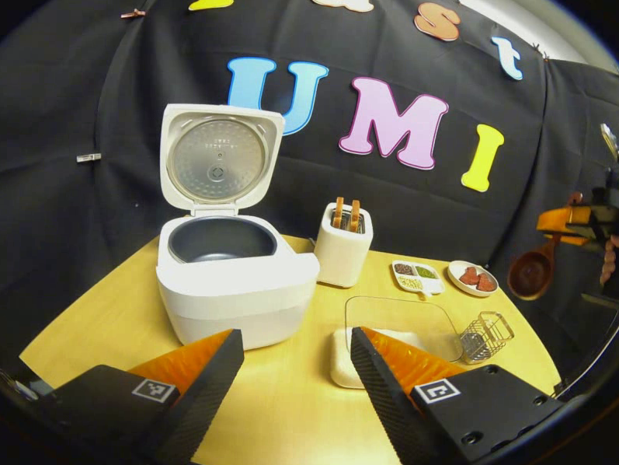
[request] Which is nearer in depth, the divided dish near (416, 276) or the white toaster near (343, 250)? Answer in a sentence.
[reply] The closer one is the white toaster.
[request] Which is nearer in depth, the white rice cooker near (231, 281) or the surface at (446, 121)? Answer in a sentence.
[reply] The closer one is the white rice cooker near (231, 281).
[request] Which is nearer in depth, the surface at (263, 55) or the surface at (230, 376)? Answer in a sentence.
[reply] The closer one is the surface at (230, 376).
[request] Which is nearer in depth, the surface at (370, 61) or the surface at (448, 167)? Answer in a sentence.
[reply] The closer one is the surface at (370, 61).
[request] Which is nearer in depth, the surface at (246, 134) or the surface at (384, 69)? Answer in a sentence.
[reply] The closer one is the surface at (246, 134).
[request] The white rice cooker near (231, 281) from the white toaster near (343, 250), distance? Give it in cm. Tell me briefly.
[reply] roughly 32.5 cm
